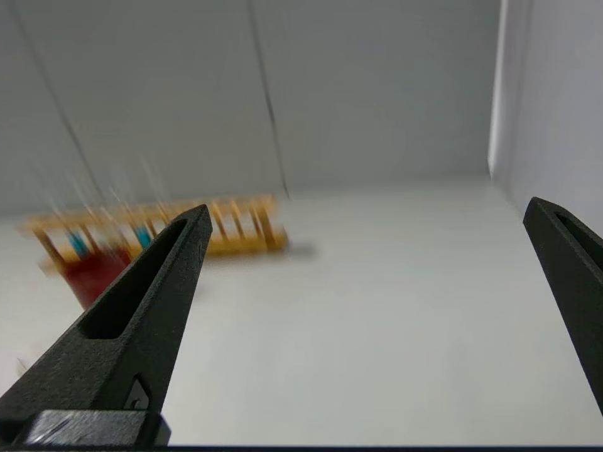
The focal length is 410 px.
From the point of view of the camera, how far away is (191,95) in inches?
29.89

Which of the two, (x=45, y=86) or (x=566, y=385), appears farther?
(x=45, y=86)

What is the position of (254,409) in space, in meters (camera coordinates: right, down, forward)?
(-0.049, 0.192, 0.430)

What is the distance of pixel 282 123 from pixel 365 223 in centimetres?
23.9

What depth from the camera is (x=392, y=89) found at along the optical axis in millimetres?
705

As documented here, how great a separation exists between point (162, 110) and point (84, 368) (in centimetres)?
77.9

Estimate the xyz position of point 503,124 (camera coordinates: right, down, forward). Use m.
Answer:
(0.348, -0.175, 0.677)

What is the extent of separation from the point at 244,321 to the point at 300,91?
16.26 inches

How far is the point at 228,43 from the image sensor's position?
702mm

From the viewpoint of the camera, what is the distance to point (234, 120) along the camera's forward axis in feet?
2.539

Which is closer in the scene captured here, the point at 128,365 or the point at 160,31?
the point at 128,365

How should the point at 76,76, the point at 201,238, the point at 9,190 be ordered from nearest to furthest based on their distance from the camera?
the point at 201,238, the point at 76,76, the point at 9,190

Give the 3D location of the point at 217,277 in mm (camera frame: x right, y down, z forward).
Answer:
(-129, 81, 651)

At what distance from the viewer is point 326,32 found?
26.47 inches

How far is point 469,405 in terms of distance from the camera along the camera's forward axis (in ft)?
1.272

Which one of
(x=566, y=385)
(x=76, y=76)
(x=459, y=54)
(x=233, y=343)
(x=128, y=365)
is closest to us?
(x=128, y=365)

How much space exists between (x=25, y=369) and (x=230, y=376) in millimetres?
271

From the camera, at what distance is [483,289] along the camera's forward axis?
53.3cm

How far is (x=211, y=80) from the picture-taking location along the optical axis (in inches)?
29.14

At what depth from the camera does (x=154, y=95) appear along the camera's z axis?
770 millimetres

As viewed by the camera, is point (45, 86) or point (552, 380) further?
point (45, 86)

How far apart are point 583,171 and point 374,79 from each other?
1.249 ft

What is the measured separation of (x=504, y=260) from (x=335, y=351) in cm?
29.3
